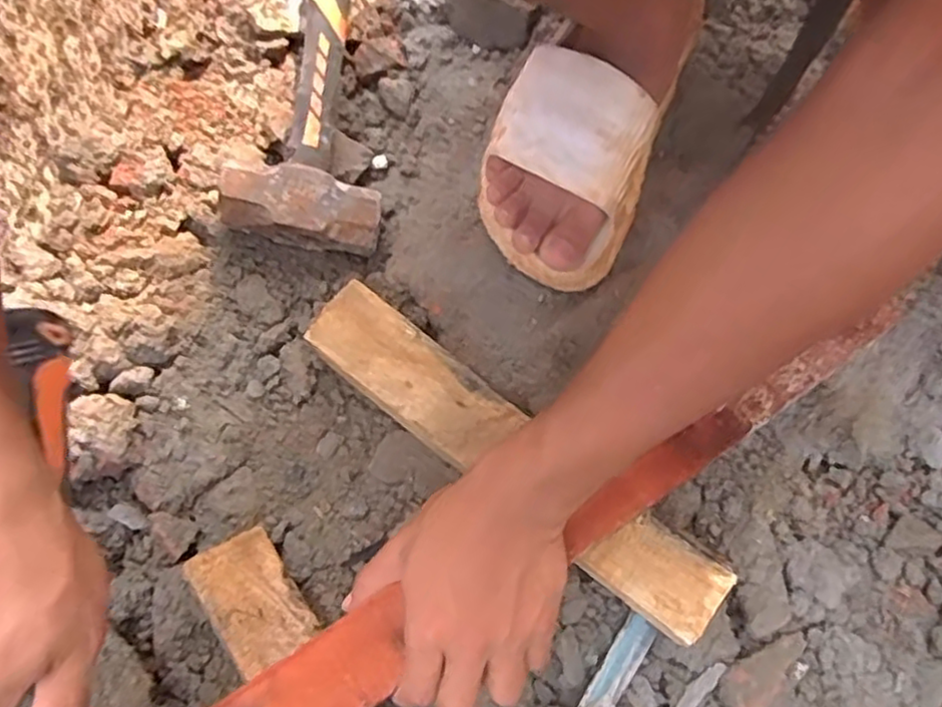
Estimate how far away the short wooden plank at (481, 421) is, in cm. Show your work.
Edges: (321, 308), (714, 616)
True size ~ 33.5 cm
Size in pixels = sqrt((714 - 321)**2 + (616 - 308)**2) = 499 px
Focal length ~ 700 px
Depth = focal length * true size / size in pixels = 700 * 33.5 / 499 = 47.0 cm
